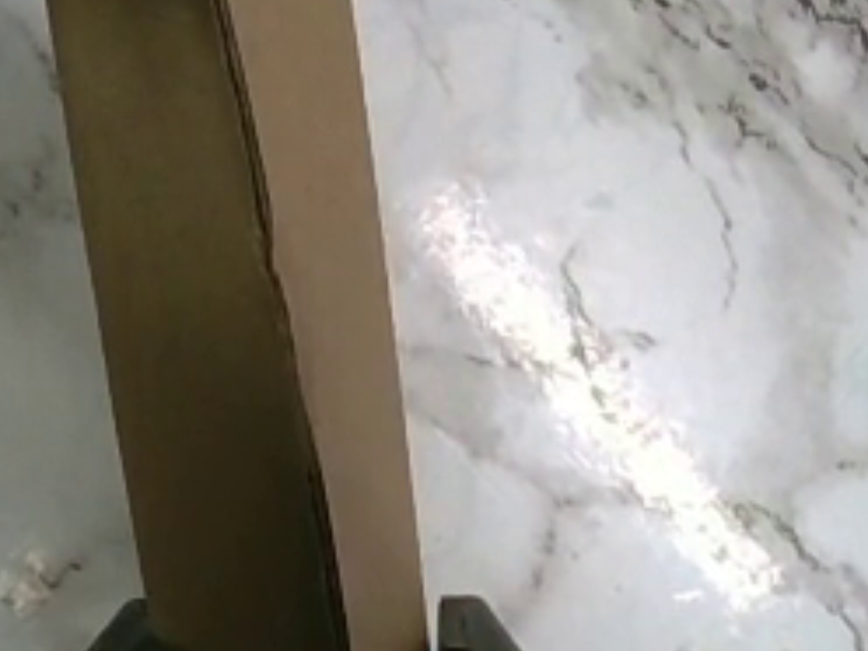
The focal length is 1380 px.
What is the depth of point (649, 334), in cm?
21.4
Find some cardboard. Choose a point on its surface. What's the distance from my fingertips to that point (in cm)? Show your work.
Where the fingertips would meet: at (317, 633), depth ~ 14.9 cm
Cardboard: at (211, 85), depth ~ 10.8 cm
Forward = object depth - fingertip depth = 10.8 - 14.9 = -4.1 cm
Right of the fingertips ~ -0.7 cm
Down from the fingertips ~ -4.8 cm
Total distance = sqrt(forward**2 + right**2 + down**2) = sqrt((-4.1)**2 + (-0.7)**2 + (-4.8)**2) = 6.4 cm
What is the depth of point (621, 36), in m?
0.204
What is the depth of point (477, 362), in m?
0.211
